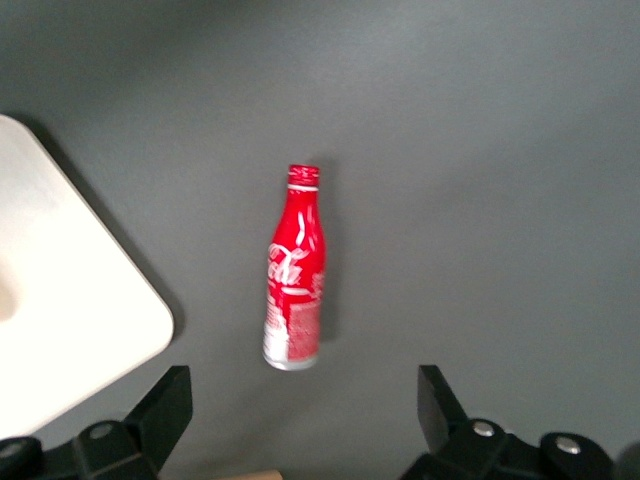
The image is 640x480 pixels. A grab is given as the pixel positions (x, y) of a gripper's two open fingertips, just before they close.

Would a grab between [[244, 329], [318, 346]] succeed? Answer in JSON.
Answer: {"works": false, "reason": "off_balance"}

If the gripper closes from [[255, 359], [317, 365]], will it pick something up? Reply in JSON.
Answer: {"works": false, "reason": "slips"}

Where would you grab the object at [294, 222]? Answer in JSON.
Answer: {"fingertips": [[258, 264], [335, 269]]}

